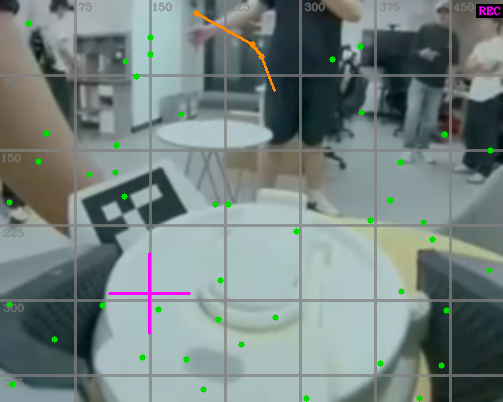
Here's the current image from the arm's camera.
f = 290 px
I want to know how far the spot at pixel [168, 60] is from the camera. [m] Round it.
Estimated at 4.0 m.
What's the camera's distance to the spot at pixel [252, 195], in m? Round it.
Estimated at 2.2 m.
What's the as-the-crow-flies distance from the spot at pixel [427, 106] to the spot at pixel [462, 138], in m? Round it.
About 1.8 m, straight-line.
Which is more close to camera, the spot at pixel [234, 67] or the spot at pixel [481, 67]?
That's the spot at pixel [481, 67].
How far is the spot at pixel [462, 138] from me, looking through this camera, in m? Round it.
It's roughly 3.8 m from the lens.
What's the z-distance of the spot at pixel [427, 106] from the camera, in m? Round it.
Estimated at 2.6 m.
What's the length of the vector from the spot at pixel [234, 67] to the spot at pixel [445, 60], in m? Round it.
I get 4.0 m.
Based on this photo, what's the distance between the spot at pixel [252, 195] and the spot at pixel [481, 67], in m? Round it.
Around 2.4 m, point to point.
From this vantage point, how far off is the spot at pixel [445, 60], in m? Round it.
It's about 2.3 m away.
